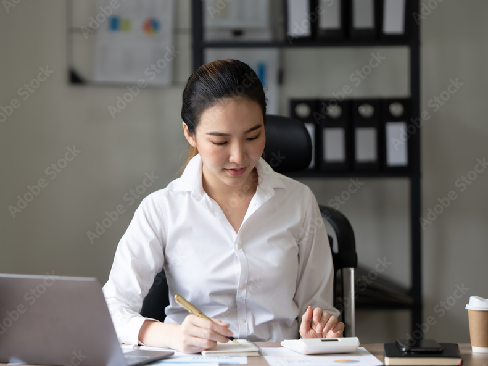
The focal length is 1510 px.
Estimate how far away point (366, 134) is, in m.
4.613
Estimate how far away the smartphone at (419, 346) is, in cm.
306.0
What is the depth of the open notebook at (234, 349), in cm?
312.1
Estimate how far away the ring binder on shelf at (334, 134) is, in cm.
462.3
